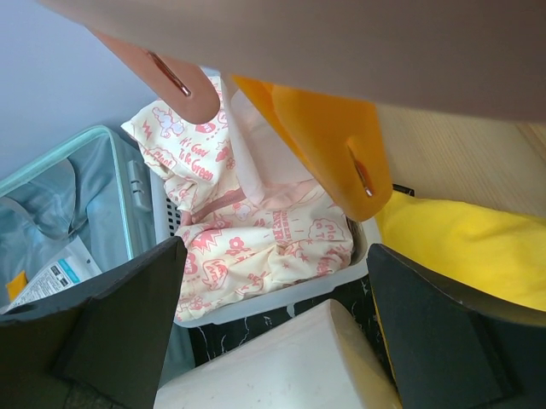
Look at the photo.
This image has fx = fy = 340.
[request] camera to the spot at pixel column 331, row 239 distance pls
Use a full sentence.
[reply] Seen from the camera, the spot at pixel column 331, row 239 lies at a depth of 35 cm.
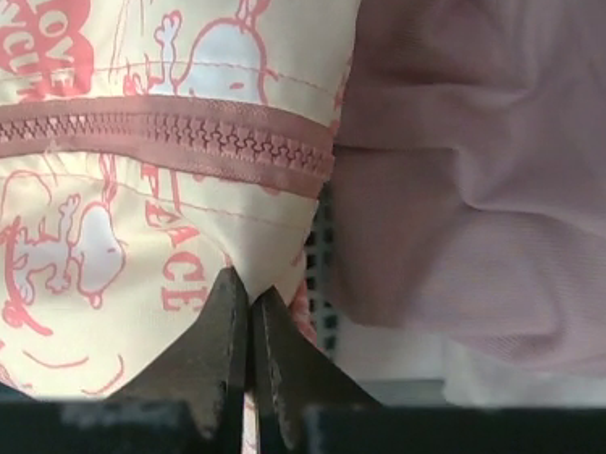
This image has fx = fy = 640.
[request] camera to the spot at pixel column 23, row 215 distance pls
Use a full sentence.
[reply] Seen from the camera, the spot at pixel column 23, row 215 lies at a depth of 18 cm.
